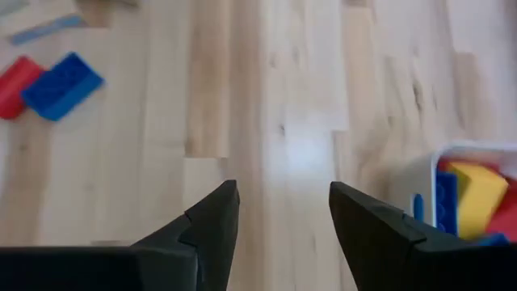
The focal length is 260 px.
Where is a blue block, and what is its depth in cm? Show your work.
Position in the image: (65, 84)
Edge pixels: (35, 110), (88, 66)
Span in the image = sqrt((88 - 35)^2 + (110 - 66)^2) = 69 px
Real span ≈ 6.4 cm
Depth = focal length * real span / span in the image = 260 * 6.4 / 69 = 24.1 cm
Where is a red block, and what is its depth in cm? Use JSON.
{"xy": [24, 72], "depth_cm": 24.9}
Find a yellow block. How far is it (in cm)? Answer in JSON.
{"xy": [481, 185], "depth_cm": 20.5}
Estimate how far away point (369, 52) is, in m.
0.299
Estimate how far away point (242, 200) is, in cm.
26.5
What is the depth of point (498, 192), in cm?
20.6
